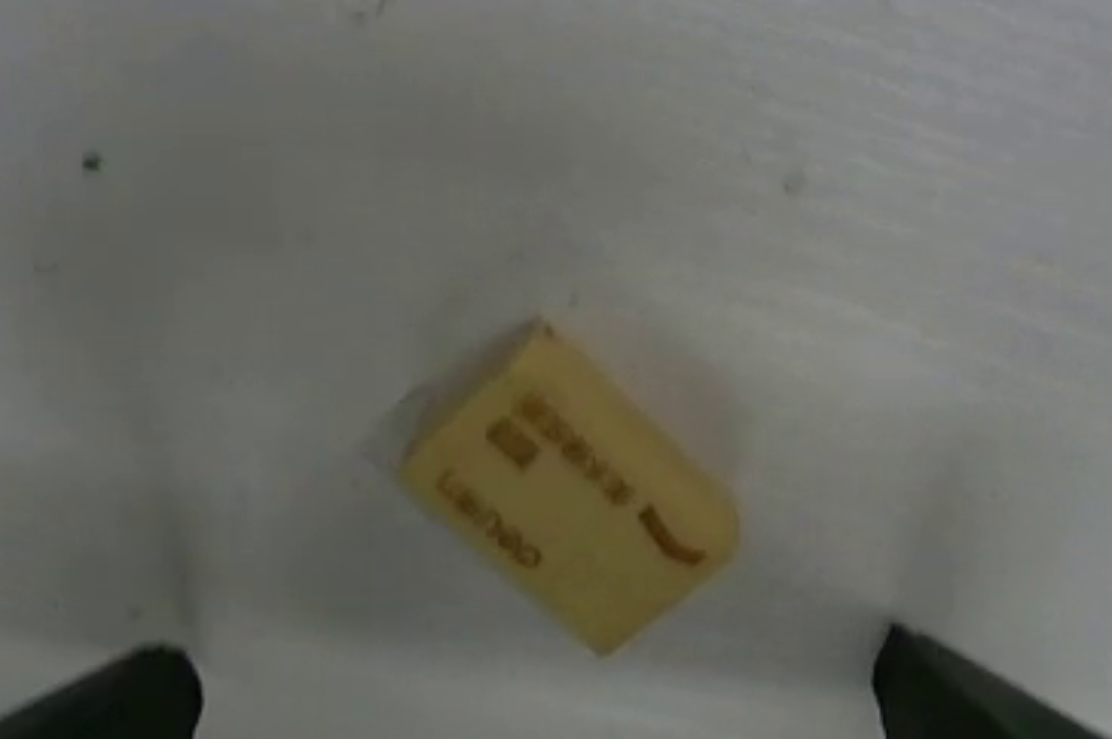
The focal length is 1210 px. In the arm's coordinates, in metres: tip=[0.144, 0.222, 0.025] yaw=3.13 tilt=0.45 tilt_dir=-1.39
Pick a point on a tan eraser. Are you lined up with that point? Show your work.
Tan eraser: pixel (575, 480)
Going straight down, the gripper lands at: (538, 647)
Gap right in the image ≈ 0.006 m
Gap up in the image ≈ 0.028 m
Image right, in the arm's axes = (cos(yaw), sin(yaw)) = (cos(3.13), sin(3.13)) = (-1.000, 0.012)
Image up, in the arm's axes = (-sin(yaw), cos(yaw)) = (-0.012, -1.000)
Move = gap right × image right + gap up × image up = 0.006 × (-1.000, 0.012) + 0.028 × (-0.012, -1.000) = (-0.006, -0.028) m
Target = tip + move = (0.144, 0.222) + (-0.006, -0.028) = (0.138, 0.194) m
Length of the move = √((-0.006)² + (-0.028)²) = 0.029 m
Lined up (within 0.02 m)? 0.029 ≥ 0.02, so no
